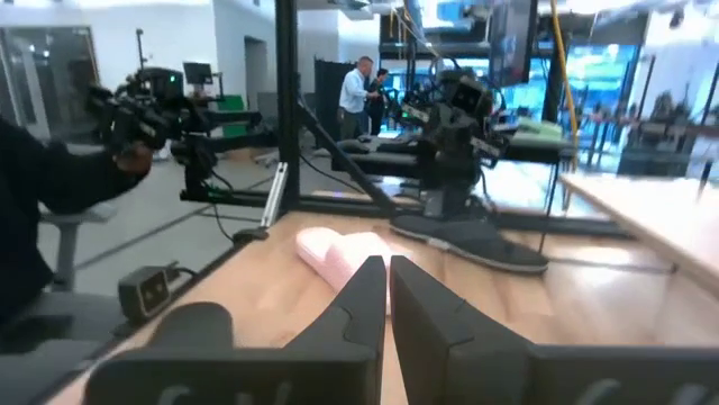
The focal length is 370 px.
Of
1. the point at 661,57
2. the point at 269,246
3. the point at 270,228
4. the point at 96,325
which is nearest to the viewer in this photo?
the point at 96,325

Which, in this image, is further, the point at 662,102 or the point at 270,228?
the point at 662,102

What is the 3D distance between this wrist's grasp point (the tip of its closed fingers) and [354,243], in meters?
0.387

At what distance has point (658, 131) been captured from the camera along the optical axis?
12.876ft

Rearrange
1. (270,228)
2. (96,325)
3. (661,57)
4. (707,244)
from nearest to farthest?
(707,244) → (96,325) → (270,228) → (661,57)

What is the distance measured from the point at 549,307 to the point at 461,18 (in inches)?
179.64

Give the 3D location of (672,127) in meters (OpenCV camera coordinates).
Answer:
(3.400, -0.823, 3.852)

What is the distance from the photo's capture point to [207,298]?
467 millimetres

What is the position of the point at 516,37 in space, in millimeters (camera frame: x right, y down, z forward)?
(453, -472, 1019)

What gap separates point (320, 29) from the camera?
425.4 centimetres

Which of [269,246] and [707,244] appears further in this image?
[269,246]

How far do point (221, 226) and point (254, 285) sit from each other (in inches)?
11.45

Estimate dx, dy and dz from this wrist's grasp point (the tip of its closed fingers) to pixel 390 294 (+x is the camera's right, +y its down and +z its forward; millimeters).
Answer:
(-2, 5, -15)

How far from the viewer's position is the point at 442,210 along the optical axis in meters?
0.758

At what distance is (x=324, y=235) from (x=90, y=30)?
17.219 ft

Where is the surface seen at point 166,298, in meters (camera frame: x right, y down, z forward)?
(-0.231, 0.115, 0.439)

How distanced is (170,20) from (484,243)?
5121 mm

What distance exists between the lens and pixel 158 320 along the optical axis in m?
0.418

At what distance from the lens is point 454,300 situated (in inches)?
2.91

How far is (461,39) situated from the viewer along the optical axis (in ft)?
14.172

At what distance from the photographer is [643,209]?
0.367m

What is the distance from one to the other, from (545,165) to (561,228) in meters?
0.336

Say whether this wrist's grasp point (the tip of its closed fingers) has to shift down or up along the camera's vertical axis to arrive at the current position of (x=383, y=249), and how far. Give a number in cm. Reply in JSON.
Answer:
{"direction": "down", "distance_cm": 4.4}

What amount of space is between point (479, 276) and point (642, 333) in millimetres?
201

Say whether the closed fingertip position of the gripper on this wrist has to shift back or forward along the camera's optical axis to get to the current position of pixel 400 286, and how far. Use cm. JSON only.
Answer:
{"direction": "back", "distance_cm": 2.2}

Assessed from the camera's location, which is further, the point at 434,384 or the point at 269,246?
the point at 269,246

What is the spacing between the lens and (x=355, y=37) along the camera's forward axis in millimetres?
4364
